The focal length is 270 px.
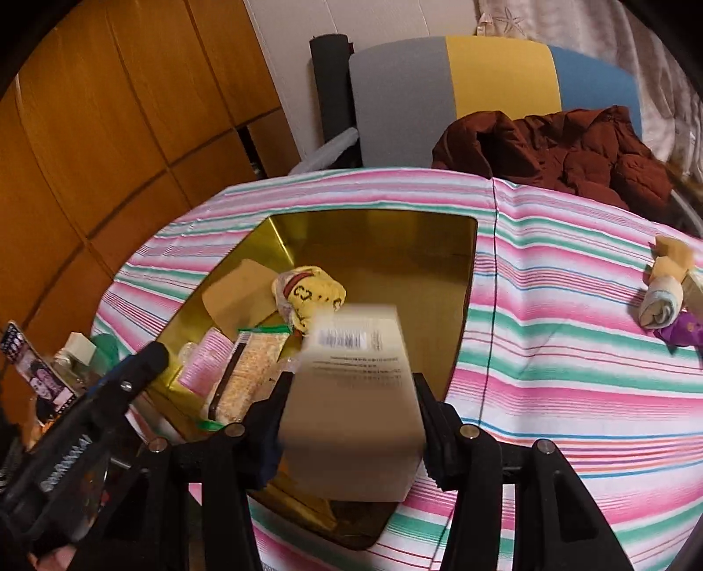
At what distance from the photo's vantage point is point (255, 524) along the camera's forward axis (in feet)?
0.478

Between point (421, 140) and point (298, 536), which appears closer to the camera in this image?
point (298, 536)

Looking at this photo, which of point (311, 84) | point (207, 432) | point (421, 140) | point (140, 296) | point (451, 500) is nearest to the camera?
point (451, 500)

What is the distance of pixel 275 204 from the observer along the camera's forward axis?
0.498 metres

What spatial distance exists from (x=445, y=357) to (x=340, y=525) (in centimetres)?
15.1

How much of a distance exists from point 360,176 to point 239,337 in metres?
0.384

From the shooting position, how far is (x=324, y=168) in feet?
2.404

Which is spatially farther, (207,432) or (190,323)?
(190,323)

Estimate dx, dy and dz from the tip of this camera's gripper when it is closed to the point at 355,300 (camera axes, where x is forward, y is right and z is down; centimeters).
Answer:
(14.2, 0.5, -4.4)

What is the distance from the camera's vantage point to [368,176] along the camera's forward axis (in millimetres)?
467

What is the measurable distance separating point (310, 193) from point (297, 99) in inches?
41.51

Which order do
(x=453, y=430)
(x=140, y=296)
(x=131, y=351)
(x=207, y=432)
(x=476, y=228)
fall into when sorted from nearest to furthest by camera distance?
(x=453, y=430), (x=207, y=432), (x=476, y=228), (x=131, y=351), (x=140, y=296)

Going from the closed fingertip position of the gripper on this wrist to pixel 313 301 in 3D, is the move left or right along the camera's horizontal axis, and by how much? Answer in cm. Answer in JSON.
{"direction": "left", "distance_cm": 3.2}

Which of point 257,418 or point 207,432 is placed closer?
point 257,418

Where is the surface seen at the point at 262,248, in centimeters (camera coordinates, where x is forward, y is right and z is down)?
(35.0, -11.8, -8.0)

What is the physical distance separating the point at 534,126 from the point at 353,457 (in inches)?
36.41

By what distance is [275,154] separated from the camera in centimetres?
116.0

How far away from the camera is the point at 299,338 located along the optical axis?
0.246m

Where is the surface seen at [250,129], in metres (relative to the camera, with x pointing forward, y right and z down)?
(0.970, -0.447, -0.803)

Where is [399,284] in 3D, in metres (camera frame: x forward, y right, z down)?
(0.270, 0.051, -0.023)

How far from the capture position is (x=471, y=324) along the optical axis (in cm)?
21.4

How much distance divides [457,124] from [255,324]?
1.818 ft

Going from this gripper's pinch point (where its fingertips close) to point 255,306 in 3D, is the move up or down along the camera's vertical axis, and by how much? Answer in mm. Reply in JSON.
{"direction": "up", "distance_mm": 37}

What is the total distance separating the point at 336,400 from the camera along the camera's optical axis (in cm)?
9.2

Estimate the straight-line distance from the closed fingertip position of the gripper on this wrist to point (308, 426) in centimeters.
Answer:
4.8

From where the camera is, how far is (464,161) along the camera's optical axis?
1.553 ft

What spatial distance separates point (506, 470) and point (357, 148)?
1080 mm
